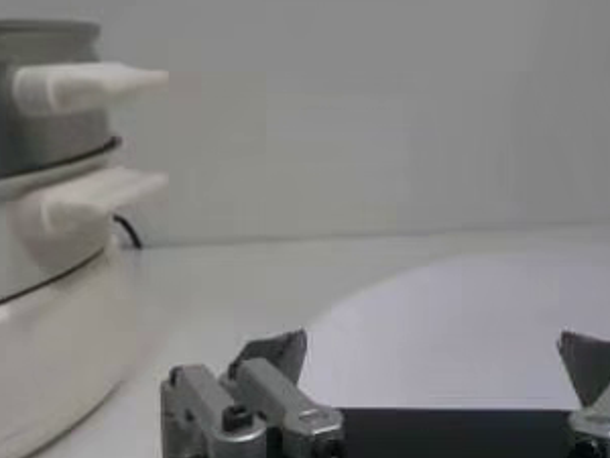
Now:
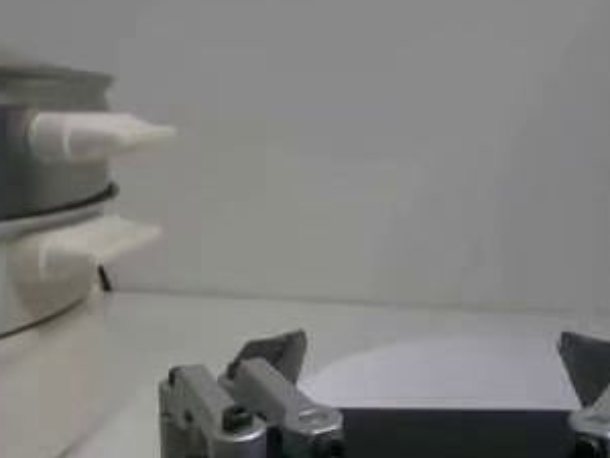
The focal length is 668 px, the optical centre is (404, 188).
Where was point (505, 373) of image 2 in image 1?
[534, 288]
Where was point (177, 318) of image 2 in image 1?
[207, 267]
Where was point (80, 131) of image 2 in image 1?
[63, 81]
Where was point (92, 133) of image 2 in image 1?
[76, 82]
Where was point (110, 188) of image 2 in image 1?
[113, 140]
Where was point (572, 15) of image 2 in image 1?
out of view
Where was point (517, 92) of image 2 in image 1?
[525, 2]
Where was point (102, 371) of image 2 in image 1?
[131, 322]
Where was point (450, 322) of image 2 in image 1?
[478, 245]
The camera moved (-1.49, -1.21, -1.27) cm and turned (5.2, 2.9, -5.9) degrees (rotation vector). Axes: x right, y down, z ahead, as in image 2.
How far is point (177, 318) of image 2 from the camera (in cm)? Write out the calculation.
Same point in image 1: (207, 267)
Lens distortion: small
Without the rotation = (207, 267) rotated by (-5.2, -2.9, 5.9) degrees = (156, 308)
Disparity in x = 156 - 177 = -21 px
Pixels from centre = 156 - 404 = -248 px
Depth = (focal length * move right - pixels from centre * move ahead) / disparity = (668 * (-1.49) - (-248) * (-1.27)) / (-21) = (-995.32 - 314.96) / (-21) = -1310.28 / (-21) = 62.4 cm
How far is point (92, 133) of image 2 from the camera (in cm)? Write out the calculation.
Same point in image 1: (76, 82)
Lens distortion: small
Without the rotation = (76, 82) rotated by (-5.2, -2.9, 5.9) degrees = (47, 106)
Disparity in x = 47 - 92 = -45 px
Pixels from centre = 47 - 404 = -357 px
Depth = (focal length * move right - pixels from centre * move ahead) / disparity = (668 * (-1.49) - (-357) * (-1.27)) / (-45) = (-995.32 - 453.39) / (-45) = -1448.71 / (-45) = 32.2 cm
